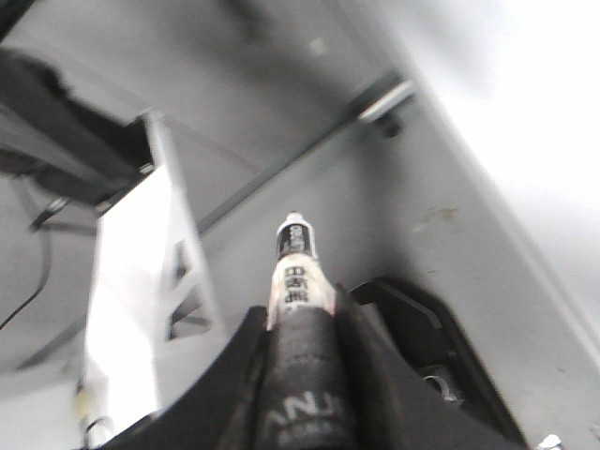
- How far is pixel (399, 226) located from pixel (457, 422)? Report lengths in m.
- 1.067 metres.
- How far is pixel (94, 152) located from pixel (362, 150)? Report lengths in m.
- 0.878 metres.
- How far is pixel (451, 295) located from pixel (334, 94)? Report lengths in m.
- 0.548 metres.
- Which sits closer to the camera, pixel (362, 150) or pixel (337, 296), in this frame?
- Pixel (337, 296).
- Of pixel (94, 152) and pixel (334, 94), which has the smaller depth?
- Pixel (94, 152).
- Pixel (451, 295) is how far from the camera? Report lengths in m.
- 1.004 metres.
